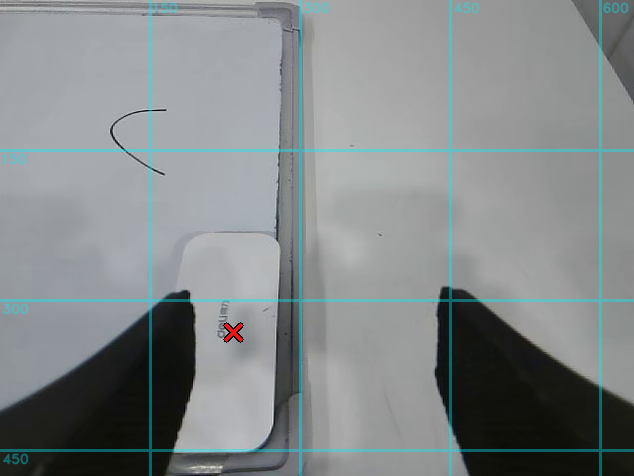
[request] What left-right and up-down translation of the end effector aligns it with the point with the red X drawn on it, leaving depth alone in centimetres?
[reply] Left 4.8 cm, down 11.4 cm.
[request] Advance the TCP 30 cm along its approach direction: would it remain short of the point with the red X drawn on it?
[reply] No.
